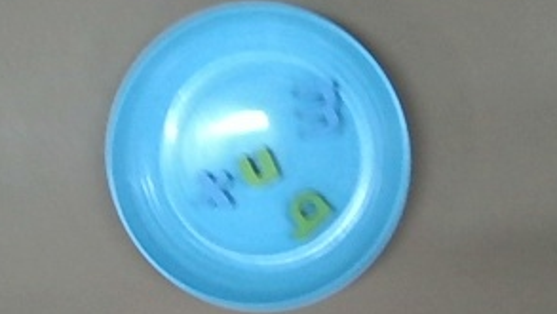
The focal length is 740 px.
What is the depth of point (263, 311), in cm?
50.3
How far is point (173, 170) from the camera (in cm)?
51.1
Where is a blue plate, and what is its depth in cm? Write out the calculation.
Position in the image: (259, 143)
Endpoints: (258, 2), (258, 309)
Size in the image = 309 - 2 = 307 px
Physical size ≈ 20.0 cm
Depth = focal length × physical size / size in the image = 740 × 20.0 / 307 = 48.2 cm
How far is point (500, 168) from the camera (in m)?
0.479
